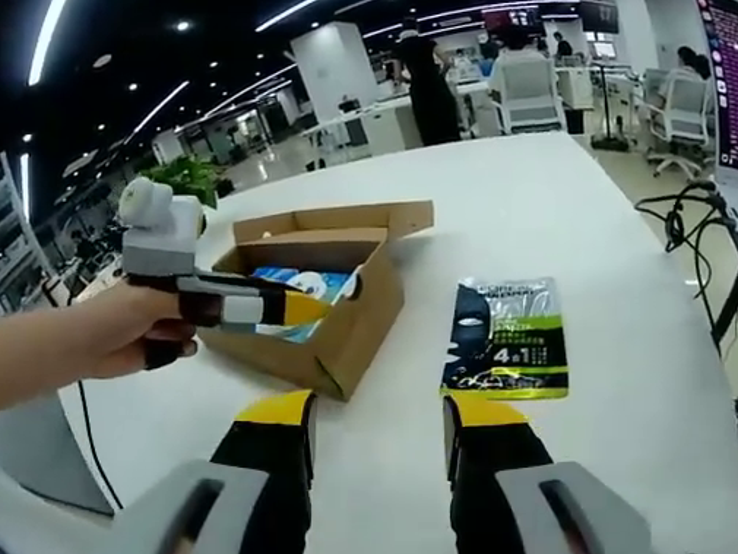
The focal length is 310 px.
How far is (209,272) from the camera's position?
0.27 metres

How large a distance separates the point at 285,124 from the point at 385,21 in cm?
297.1

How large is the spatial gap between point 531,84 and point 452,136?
3.129ft

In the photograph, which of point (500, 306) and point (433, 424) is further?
point (500, 306)

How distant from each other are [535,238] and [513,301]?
0.14 metres

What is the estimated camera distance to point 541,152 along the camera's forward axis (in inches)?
25.79

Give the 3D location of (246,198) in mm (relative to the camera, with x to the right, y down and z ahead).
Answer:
(-526, -331, 1209)

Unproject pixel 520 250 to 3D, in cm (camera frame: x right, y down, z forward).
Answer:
(20.9, -3.4, 38.7)

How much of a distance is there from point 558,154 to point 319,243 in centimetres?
64.8

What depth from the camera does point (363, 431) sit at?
255 millimetres

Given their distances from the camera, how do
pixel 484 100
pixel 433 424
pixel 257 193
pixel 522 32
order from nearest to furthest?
pixel 433 424, pixel 257 193, pixel 522 32, pixel 484 100

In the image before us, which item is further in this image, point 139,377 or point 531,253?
point 139,377

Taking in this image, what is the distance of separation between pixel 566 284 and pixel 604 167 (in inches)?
105.80

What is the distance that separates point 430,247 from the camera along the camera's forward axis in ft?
1.53

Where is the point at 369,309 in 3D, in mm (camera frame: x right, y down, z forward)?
(0, 33, 313)

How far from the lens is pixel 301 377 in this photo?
0.980 ft

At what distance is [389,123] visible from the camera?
9.436 ft

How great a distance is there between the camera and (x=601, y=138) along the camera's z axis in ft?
7.59

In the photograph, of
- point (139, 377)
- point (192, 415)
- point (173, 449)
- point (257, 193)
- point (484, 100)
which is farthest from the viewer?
point (484, 100)

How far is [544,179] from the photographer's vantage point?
534 millimetres

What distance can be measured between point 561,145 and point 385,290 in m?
0.71

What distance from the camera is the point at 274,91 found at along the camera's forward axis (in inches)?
188.30

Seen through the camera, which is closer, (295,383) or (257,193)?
(295,383)
